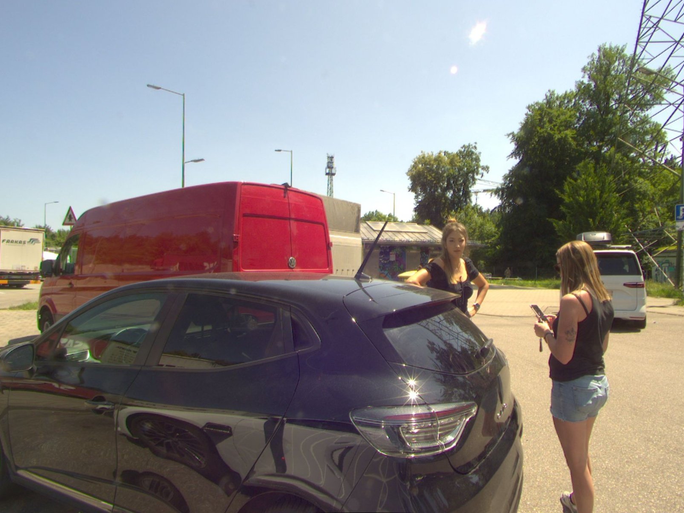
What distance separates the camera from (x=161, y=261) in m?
5.88

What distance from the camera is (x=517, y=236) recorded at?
5171 cm

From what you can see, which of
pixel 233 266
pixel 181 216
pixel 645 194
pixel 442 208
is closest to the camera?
pixel 233 266

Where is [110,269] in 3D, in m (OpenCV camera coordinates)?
(-3.62, 0.19, 6.76)

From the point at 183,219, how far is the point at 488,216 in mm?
66017

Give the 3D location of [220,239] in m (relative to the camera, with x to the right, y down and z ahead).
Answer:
(-1.44, -0.20, 5.10)

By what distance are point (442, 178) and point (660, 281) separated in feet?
111

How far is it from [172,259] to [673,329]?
11.1m

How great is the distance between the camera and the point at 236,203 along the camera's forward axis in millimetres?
5037

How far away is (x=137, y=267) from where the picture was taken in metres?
6.23

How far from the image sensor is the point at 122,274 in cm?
649

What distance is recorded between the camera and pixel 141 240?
6.24m

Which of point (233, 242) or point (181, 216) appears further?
point (181, 216)

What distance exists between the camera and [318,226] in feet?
19.8

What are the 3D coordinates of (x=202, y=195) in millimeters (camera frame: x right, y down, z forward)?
(-1755, -737, 5414)

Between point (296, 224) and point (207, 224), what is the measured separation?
112 cm

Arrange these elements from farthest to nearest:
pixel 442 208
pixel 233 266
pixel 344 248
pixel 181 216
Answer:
1. pixel 442 208
2. pixel 344 248
3. pixel 181 216
4. pixel 233 266

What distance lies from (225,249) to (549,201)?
53.5m

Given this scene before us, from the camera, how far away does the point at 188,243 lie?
547 cm

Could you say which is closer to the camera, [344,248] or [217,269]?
[217,269]

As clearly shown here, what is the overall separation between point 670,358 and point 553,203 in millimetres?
52891

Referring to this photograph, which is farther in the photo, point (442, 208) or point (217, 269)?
point (442, 208)

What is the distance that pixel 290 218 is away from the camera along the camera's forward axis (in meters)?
5.61
